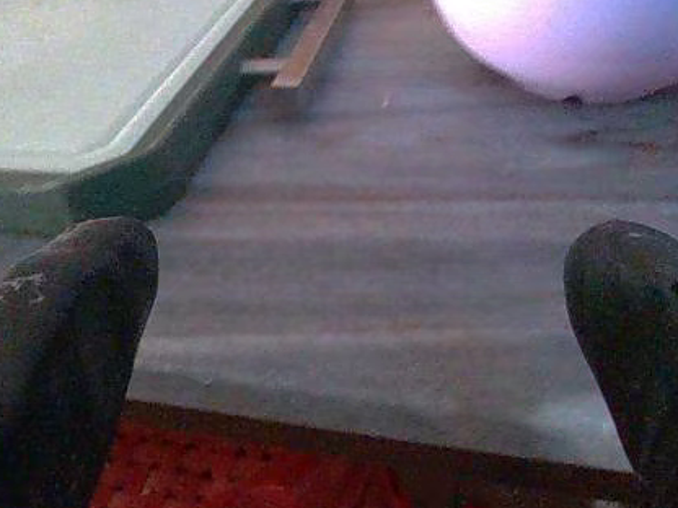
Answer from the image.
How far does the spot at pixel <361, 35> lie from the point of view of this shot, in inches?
12.3 inches.

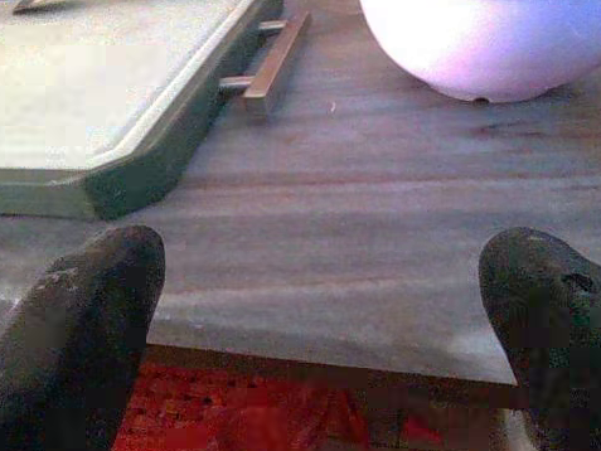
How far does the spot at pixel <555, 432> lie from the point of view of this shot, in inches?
2.9 inches.

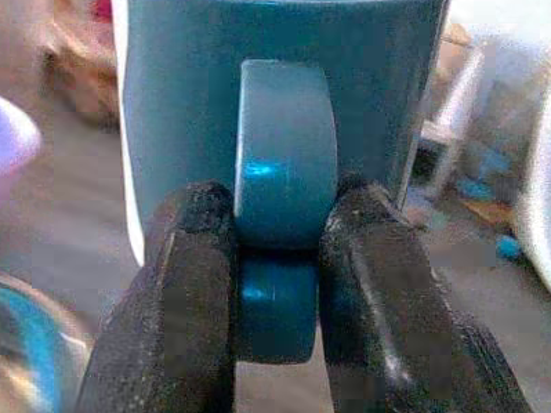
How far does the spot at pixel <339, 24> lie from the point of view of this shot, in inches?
4.3 inches.

